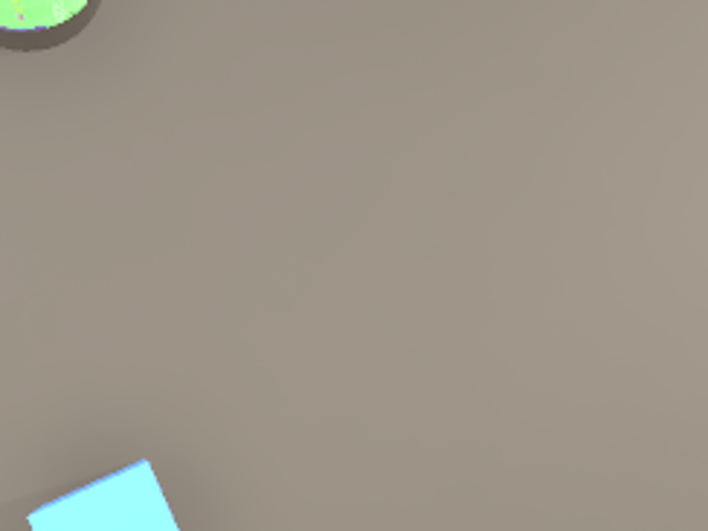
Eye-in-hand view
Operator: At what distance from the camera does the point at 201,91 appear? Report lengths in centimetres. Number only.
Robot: 29.7
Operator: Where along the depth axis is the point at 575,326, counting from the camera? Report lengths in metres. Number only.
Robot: 0.316
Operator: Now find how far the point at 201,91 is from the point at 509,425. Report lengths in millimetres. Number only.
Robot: 165
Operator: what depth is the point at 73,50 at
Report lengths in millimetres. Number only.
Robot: 287
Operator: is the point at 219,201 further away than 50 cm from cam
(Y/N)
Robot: N
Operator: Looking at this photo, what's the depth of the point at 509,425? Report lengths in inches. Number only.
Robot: 11.8
